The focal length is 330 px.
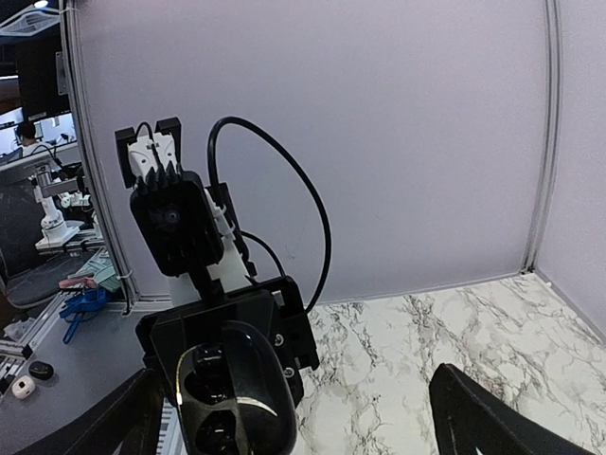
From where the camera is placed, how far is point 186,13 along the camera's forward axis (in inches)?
19.48

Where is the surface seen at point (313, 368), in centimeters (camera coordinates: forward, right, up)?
(19.0, 1.2, -8.8)

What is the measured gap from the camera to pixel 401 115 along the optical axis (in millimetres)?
586

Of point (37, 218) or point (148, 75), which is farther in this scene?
point (37, 218)

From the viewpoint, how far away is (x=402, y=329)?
1.876 feet

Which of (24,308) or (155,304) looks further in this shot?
(24,308)

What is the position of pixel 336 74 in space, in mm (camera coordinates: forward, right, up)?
(554, 77, 278)

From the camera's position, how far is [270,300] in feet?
0.544

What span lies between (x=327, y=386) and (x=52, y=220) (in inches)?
45.97

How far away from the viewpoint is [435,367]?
1.560 feet

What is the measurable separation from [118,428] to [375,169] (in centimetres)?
62.3

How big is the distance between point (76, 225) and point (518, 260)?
1.555m

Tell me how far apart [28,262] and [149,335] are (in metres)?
2.155

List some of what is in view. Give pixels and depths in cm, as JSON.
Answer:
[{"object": "case", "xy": [228, 404], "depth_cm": 9.5}]

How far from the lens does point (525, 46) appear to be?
0.516 meters

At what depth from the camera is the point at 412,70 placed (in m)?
0.550

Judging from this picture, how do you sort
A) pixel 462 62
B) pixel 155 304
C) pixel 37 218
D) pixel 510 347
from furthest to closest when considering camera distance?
pixel 37 218
pixel 155 304
pixel 462 62
pixel 510 347

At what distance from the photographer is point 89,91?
54.3cm
